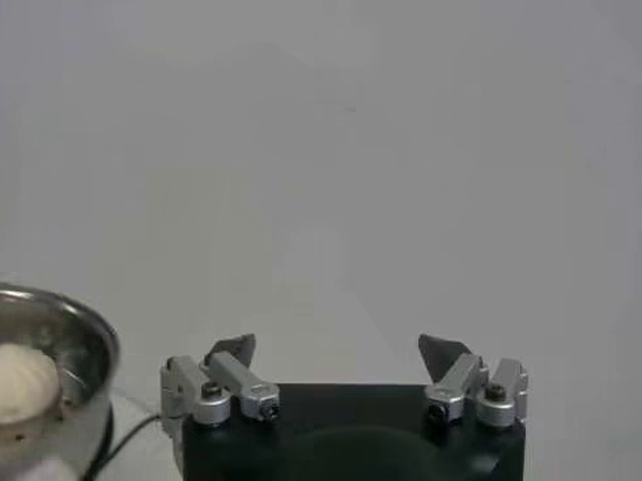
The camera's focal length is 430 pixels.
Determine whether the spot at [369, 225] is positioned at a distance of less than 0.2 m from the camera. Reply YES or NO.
NO
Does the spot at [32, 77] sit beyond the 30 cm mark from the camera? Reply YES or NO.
YES
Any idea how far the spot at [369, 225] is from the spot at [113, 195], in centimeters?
38.9 cm
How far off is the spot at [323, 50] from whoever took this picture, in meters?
0.442 m
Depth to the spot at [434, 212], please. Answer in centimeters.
40.3 cm
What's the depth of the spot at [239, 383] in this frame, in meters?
0.154 m
